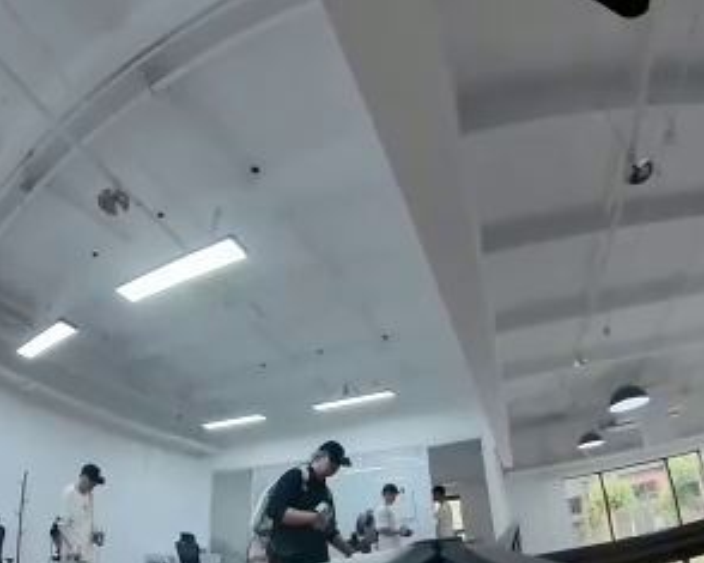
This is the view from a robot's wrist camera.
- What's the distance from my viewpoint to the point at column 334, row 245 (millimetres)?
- It's 3785 millimetres away.
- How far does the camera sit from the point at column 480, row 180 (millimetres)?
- That's 3153 millimetres.
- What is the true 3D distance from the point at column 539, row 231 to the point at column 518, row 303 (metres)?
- Just about 1.291 metres.
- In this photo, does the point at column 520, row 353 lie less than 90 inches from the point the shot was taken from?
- No.
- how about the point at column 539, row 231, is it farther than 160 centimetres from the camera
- Yes.
